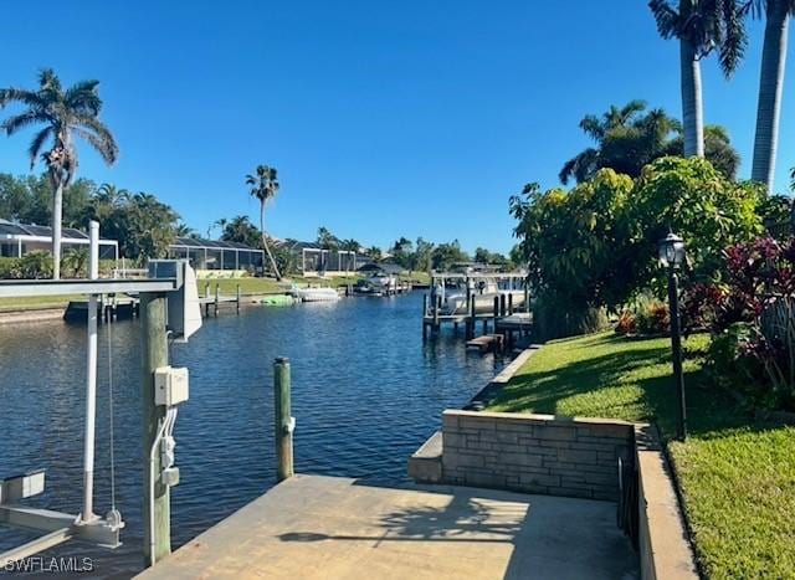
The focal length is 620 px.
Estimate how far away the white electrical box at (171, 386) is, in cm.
514.1
